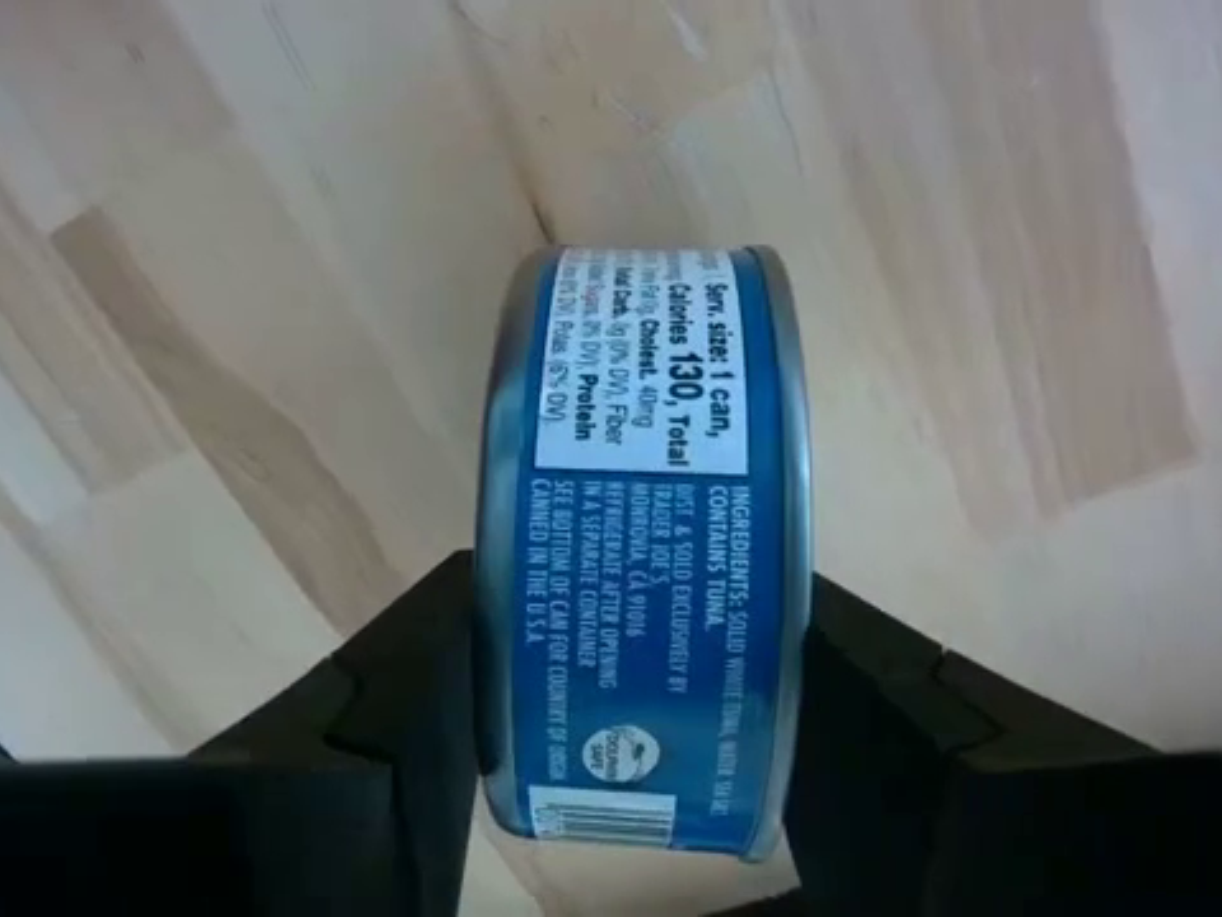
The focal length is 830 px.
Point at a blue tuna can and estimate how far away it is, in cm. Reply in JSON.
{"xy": [637, 533], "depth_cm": 8.0}
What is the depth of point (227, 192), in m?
0.147
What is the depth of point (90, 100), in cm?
14.2
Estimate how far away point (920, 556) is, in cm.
17.2
